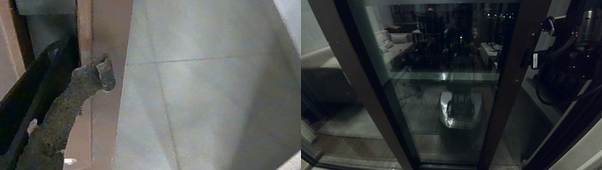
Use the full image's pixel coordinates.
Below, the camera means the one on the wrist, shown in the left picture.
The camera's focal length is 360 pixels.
From the camera's point of view, which is nearer: the balcony floor near 202,30 or the surface at 105,68?
Answer: The surface at 105,68 sits closer.
From the camera's point of view, which is nearer: the surface at 275,27 or the surface at 282,155?
Answer: The surface at 282,155 sits closer.
From the camera's point of view, which is nearer: the surface at 88,59 or the surface at 197,48?
Answer: The surface at 88,59 sits closer.
What distance separates the surface at 162,90 from the camera? Round it.
Answer: About 4 feet.
What's the distance from my viewpoint to the surface at 272,127? Round it.
Answer: Its depth is about 4 feet.
Work out how far the balcony floor near 202,30 is from the surface at 105,68. Round it.
Answer: About 4 feet.
